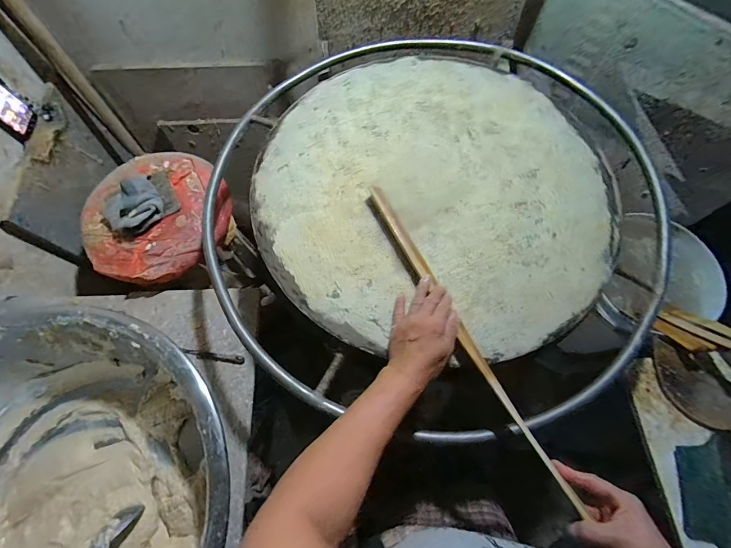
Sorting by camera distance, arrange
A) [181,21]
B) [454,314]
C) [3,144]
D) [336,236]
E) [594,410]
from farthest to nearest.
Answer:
[181,21] → [3,144] → [594,410] → [336,236] → [454,314]

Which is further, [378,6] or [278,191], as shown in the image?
[378,6]

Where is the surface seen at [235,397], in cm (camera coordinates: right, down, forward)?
(-25.5, 24.3, 70.1)

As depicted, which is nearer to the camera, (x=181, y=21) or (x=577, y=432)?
(x=577, y=432)

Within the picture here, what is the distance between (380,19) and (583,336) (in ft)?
2.948

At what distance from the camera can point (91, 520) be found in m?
0.608

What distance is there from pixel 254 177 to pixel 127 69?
646 mm

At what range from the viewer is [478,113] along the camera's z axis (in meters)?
0.694

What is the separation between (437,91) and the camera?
725mm

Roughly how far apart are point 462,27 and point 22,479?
4.418 feet

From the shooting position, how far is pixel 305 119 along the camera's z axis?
27.29 inches

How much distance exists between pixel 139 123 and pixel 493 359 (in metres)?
1.166

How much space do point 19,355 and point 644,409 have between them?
1.125 metres

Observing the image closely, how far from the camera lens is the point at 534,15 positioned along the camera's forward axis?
882 millimetres

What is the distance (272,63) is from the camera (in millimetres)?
954

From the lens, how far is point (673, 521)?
59.4 cm

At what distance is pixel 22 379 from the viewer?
66.9 centimetres

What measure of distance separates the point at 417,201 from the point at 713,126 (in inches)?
25.29

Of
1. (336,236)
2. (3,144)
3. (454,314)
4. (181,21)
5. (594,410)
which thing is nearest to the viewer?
(454,314)

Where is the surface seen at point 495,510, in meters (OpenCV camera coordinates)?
(0.247, 0.448, 0.676)

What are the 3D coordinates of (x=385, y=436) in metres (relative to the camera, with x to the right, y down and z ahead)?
(0.022, 0.179, 0.393)

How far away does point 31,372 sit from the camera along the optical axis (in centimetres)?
67.2
